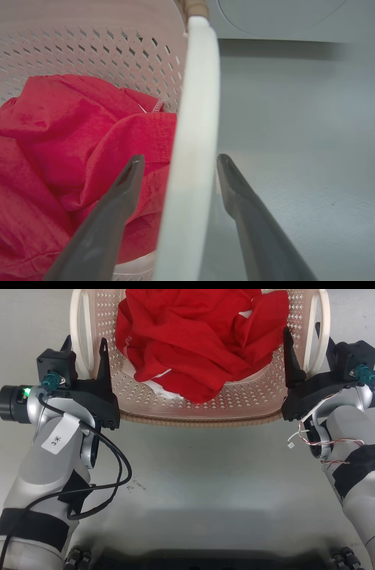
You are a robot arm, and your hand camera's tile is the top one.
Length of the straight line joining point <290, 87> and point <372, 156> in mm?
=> 109
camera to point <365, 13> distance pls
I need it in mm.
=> 190
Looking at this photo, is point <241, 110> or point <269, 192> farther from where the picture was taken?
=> point <241, 110>
